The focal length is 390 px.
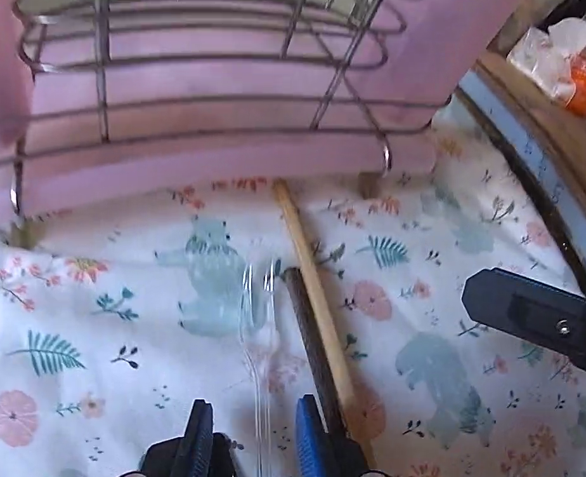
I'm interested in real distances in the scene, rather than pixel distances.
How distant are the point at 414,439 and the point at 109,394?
130 mm

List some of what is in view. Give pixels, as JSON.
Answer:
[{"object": "clear plastic fork", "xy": [262, 335]}]

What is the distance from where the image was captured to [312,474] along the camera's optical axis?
0.083 m

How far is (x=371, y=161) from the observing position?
0.202 meters

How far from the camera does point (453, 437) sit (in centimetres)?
15.4

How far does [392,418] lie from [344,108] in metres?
0.154

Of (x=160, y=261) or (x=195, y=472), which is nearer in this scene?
(x=195, y=472)

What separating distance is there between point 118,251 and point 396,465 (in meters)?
0.153

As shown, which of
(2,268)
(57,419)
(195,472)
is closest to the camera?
(195,472)

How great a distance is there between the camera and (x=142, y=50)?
0.623ft

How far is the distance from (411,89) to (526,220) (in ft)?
0.486

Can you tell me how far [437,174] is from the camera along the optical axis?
0.264 meters

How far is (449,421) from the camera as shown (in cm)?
15.9

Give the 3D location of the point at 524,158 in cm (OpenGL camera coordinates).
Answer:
(26.2, 10.1, -38.4)

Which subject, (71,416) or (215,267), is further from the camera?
(215,267)

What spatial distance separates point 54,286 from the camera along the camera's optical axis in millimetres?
141

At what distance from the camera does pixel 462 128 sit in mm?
294

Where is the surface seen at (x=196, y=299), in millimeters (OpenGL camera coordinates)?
(-40, -25, -159)
